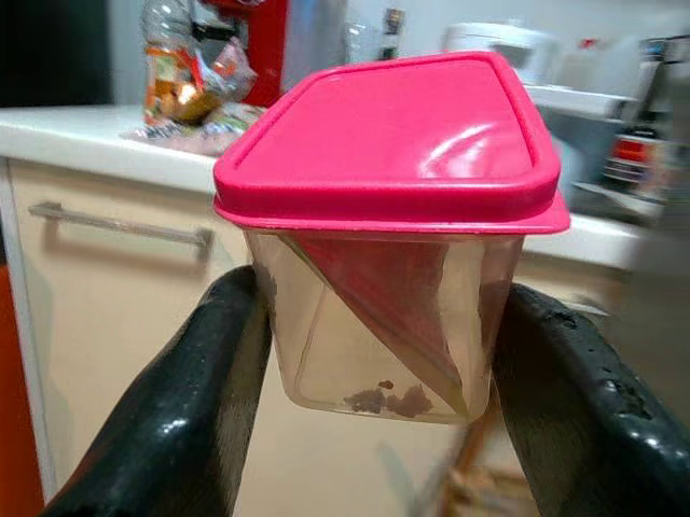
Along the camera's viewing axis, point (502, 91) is 11.2 centimetres out.
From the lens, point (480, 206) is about 6.7 centimetres away.
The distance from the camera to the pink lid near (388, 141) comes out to 8.9 centimetres.
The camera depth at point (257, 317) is 8.5 centimetres.
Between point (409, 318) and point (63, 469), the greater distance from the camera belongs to point (63, 469).
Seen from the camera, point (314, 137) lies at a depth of 9.8 centimetres.
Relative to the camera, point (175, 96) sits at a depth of 51.8 centimetres.
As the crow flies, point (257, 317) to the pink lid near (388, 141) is 4.4 centimetres.
